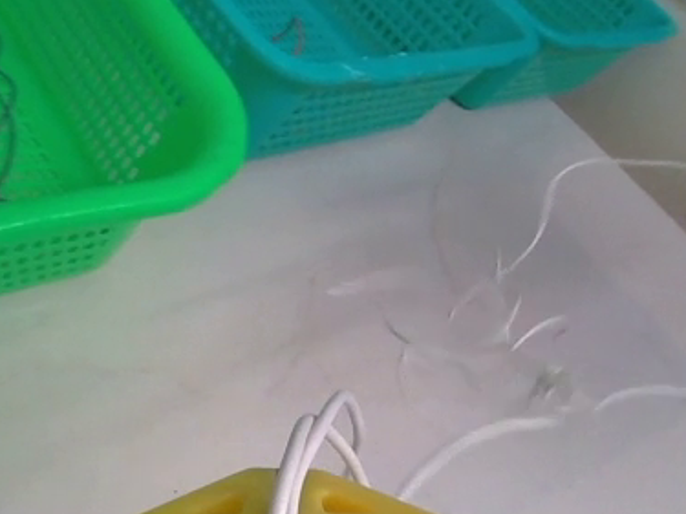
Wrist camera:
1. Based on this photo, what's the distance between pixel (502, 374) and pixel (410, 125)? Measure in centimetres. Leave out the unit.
21.8
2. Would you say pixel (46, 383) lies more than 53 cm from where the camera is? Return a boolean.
false
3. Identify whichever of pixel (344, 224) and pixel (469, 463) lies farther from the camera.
pixel (344, 224)
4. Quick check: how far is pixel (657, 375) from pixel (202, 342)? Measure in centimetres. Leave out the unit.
32.7
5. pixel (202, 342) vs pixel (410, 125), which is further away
pixel (410, 125)
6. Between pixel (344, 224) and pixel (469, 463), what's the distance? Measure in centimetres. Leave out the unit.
15.9
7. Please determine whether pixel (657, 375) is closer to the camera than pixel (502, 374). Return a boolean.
false
